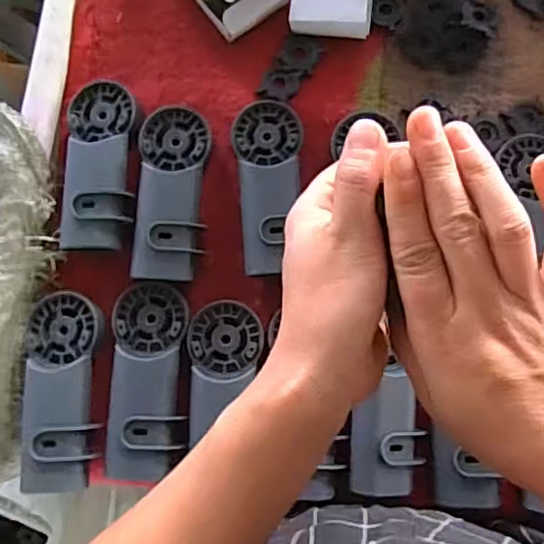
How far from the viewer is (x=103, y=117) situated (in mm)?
565

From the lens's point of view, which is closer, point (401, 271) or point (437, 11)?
point (401, 271)

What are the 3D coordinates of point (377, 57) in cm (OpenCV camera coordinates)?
(10.5, -21.4, 57.5)

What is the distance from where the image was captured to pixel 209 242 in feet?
1.797

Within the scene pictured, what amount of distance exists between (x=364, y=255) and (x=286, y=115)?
13.02 inches

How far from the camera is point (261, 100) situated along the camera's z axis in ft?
1.823

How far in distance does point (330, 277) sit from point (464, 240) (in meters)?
0.056

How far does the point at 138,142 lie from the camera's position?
21.65 inches

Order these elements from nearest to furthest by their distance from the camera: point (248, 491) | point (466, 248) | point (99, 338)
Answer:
point (466, 248), point (248, 491), point (99, 338)

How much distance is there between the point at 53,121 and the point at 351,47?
29.8cm

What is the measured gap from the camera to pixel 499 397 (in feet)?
0.786

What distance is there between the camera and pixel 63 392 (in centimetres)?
50.4

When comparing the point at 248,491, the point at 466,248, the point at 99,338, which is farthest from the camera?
the point at 99,338

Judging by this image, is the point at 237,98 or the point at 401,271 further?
the point at 237,98

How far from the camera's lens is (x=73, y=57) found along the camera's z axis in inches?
22.70

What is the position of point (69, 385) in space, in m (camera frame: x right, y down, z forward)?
(-0.167, 0.092, 0.504)

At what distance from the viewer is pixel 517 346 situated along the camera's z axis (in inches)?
9.38

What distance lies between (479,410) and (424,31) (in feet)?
1.473

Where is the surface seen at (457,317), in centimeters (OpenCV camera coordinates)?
(7.5, 1.8, 24.1)

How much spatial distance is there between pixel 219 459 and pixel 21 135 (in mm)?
405

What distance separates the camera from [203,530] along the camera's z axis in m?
0.259

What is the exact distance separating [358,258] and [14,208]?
1.315 feet

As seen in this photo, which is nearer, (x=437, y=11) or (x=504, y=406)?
(x=504, y=406)
